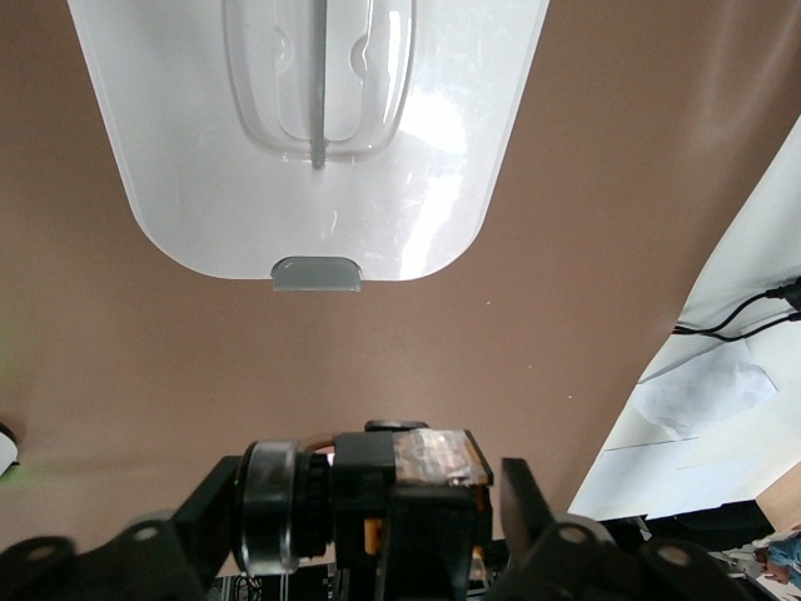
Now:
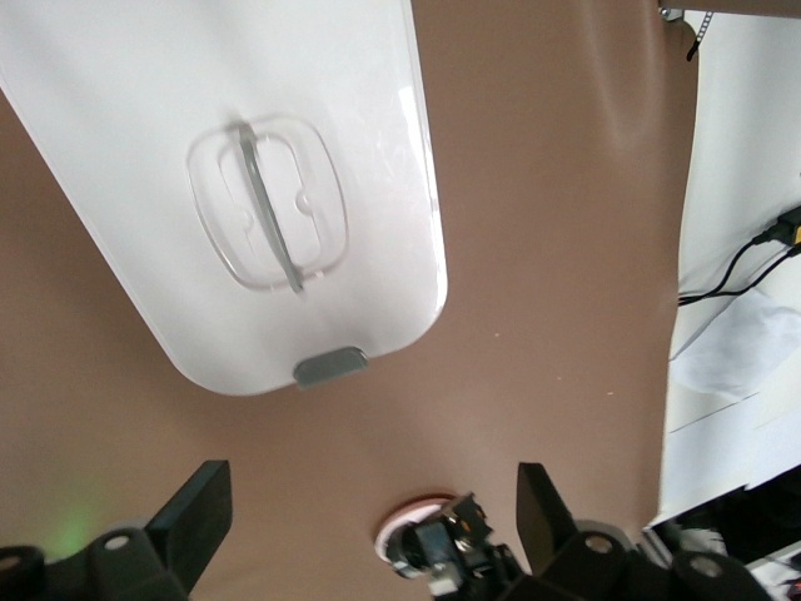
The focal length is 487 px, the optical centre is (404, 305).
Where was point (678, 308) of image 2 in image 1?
[670, 336]
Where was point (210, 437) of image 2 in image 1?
[147, 312]
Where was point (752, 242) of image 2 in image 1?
[765, 294]
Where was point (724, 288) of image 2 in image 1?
[719, 331]
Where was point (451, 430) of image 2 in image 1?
[404, 384]
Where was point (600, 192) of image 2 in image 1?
[653, 187]
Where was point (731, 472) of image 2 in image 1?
[640, 500]
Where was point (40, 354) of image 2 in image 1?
out of view
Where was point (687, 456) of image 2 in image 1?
[610, 475]
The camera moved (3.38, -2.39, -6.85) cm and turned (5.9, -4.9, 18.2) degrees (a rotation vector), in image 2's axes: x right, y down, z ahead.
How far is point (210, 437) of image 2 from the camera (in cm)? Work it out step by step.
Match in image 1: (147, 312)
Lens distortion: small
Corrected for the turn = (147, 312) rotated by (-5.9, 4.9, -18.2) degrees = (216, 432)
Parallax in x = 216 − 210 = 6 px, too small to triangulate
Estimated depth ≈ 64.2 cm
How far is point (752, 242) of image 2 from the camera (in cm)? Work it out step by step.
Match in image 1: (765, 294)
Lens distortion: small
Corrected for the turn = (765, 294) rotated by (-5.9, 4.9, -18.2) degrees = (814, 218)
Parallax in x = 814 − 752 = 62 px
Pixels from centre = 814 − 404 = 410 px
Depth = (focal length × move right − pixels from centre × move ahead) / parallax = (487 × 3.38 − 410 × (-6.85)) / 62 = (1646.06 − (-2808.5)) / 62 = 4454.56 / 62 = 71.8 cm
